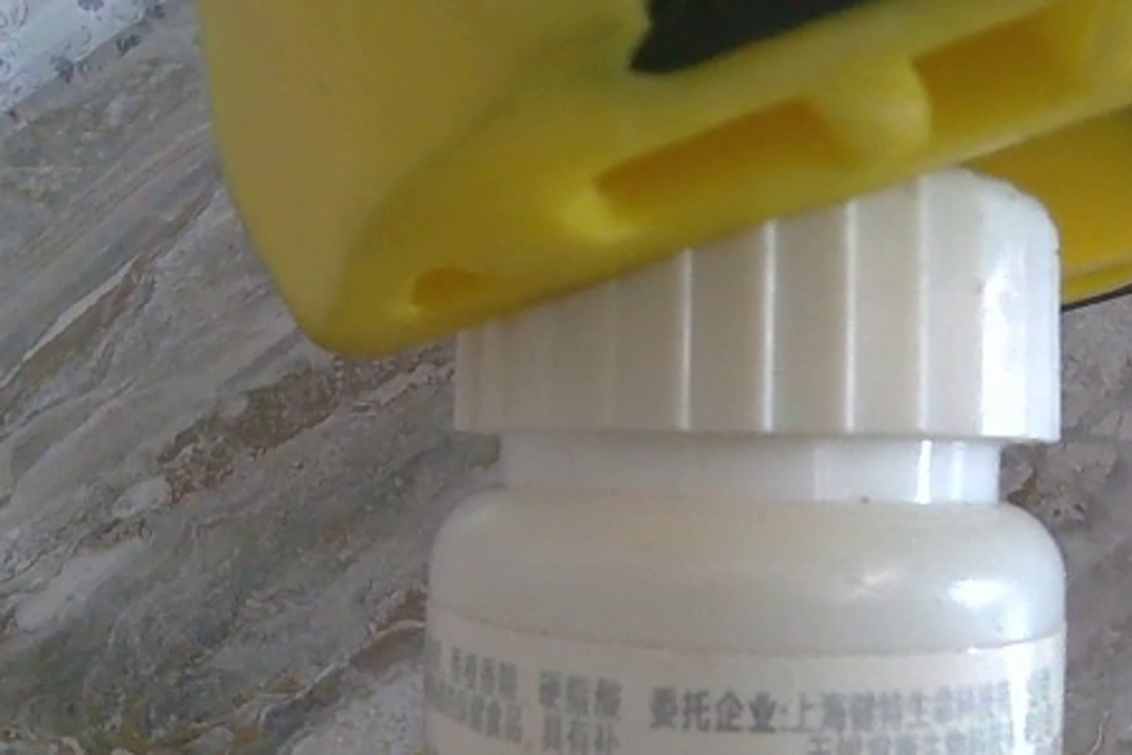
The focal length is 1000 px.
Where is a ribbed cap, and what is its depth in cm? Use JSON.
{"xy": [763, 312], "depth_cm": 5.7}
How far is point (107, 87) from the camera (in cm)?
43.3
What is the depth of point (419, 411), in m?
0.322
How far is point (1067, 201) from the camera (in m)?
0.088
